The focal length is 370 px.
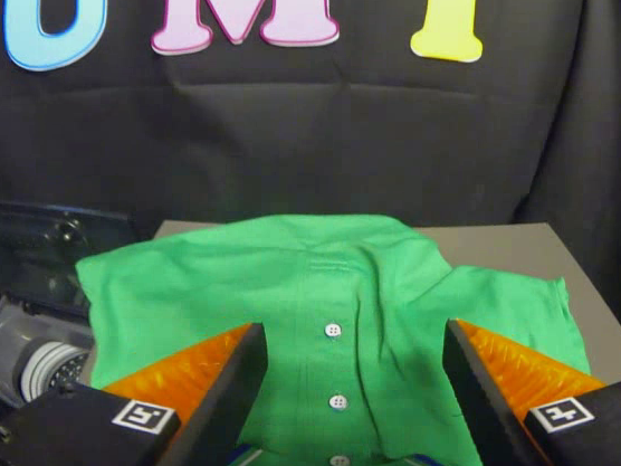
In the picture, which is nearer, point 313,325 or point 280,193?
point 313,325

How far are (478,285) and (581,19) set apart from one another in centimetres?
82.4

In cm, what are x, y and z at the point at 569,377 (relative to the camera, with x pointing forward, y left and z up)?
(8.6, -7.7, -5.7)

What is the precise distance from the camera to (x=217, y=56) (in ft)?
1.956

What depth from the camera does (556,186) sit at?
0.724 metres

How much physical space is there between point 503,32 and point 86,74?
88.4 centimetres

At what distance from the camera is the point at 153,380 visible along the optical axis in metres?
0.105

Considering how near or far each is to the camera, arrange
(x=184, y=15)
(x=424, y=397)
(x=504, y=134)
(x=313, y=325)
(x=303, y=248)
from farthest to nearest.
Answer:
1. (x=504, y=134)
2. (x=184, y=15)
3. (x=303, y=248)
4. (x=313, y=325)
5. (x=424, y=397)

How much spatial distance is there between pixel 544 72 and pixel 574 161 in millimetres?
252

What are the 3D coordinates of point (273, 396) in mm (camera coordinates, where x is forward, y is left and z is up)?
(178, 23, -101)

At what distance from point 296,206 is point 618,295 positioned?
30.26 inches

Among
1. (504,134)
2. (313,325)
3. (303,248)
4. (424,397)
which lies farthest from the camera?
(504,134)

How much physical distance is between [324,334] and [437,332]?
6.5 centimetres

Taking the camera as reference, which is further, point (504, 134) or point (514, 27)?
point (504, 134)

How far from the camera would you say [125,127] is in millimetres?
660

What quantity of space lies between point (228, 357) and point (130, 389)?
0.042 metres

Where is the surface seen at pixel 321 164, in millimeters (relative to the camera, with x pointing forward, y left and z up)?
(756, -21, 163)

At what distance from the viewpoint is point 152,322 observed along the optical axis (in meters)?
0.214

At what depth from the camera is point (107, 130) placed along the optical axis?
657 millimetres

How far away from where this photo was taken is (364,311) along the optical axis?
0.218 metres

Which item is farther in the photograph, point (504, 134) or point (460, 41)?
point (504, 134)

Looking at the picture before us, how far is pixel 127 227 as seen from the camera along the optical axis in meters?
0.352

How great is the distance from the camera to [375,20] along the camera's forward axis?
0.577 m
